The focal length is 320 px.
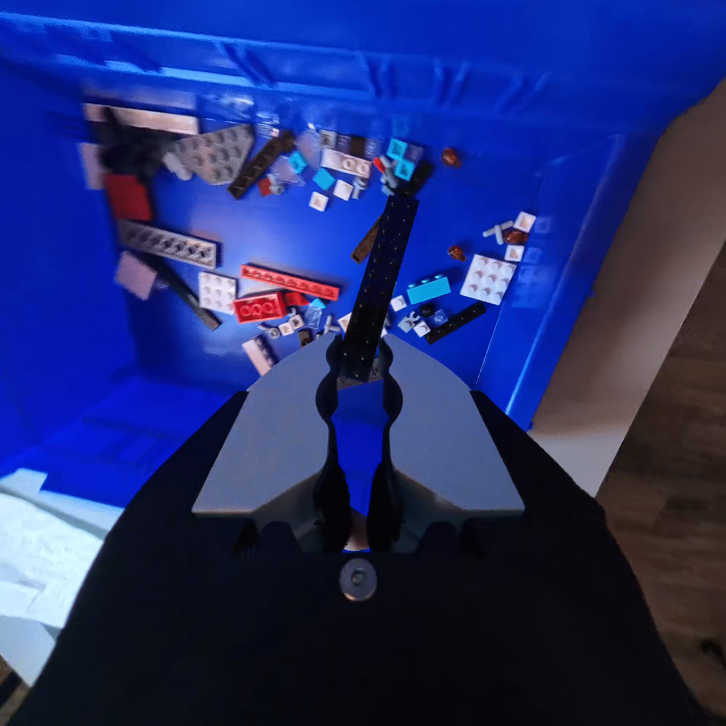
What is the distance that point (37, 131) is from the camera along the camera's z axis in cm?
16.1

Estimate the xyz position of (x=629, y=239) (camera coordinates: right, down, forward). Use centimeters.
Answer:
(14.5, -6.8, 17.2)

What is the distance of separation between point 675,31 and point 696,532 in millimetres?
1654

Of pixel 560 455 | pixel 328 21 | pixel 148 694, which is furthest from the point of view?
pixel 560 455

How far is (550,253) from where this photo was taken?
0.496ft

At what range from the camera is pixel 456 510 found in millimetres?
63

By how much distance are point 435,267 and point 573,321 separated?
0.258 ft

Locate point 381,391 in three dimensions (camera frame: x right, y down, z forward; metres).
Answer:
(0.014, 0.020, 0.230)

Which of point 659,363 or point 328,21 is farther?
point 659,363

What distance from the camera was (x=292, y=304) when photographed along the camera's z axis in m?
0.21

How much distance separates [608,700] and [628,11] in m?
0.12

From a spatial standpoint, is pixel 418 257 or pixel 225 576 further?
pixel 418 257

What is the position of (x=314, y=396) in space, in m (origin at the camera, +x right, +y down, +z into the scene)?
(-0.014, 0.009, 0.091)

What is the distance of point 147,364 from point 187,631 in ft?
0.83

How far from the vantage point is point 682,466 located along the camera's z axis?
1.02m

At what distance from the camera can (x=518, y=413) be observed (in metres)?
0.17

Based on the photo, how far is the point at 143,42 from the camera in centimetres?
10.7

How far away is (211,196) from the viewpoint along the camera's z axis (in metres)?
0.19

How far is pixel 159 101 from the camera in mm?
161

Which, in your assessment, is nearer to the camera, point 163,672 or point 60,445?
point 163,672

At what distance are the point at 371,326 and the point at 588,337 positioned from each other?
15.1cm

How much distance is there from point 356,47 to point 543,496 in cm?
12.9

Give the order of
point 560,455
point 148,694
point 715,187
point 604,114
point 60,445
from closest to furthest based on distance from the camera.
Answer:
point 148,694 → point 604,114 → point 715,187 → point 60,445 → point 560,455
